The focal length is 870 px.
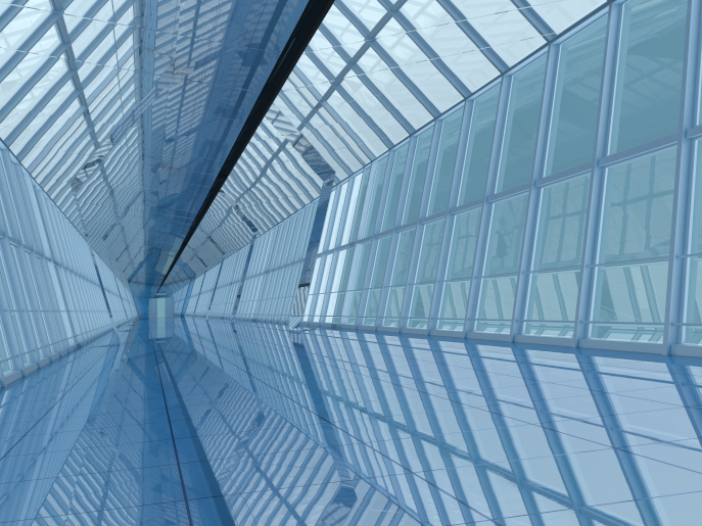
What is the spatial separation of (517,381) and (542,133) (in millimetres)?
6555

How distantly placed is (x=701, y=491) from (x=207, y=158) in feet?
49.0

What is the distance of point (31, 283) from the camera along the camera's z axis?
17.5 metres

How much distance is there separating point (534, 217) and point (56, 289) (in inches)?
567

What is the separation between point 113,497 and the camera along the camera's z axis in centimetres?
428

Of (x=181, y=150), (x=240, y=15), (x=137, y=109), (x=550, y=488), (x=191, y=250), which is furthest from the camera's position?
(x=191, y=250)

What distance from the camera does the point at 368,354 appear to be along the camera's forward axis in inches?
502

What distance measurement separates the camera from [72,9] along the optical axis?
924cm

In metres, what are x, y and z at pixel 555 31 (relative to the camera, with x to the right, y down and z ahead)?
(3.13, -3.44, 12.80)

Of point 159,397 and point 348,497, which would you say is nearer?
point 348,497

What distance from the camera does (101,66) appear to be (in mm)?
11527

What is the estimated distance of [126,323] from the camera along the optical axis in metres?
42.7

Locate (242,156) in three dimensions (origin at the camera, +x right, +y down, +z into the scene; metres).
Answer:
(-2.16, -2.07, 17.35)

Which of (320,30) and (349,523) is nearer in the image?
(349,523)

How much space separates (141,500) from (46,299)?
1630cm

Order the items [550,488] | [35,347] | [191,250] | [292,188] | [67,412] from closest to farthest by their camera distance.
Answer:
[550,488]
[67,412]
[35,347]
[292,188]
[191,250]

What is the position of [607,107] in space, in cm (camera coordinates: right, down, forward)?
(346, -204, 1160)

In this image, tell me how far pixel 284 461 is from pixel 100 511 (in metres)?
1.11

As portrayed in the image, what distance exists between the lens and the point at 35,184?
24.9m

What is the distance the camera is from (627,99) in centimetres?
3979

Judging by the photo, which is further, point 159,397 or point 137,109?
point 137,109

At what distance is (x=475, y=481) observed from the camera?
4.05 metres

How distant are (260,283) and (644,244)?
18.0m
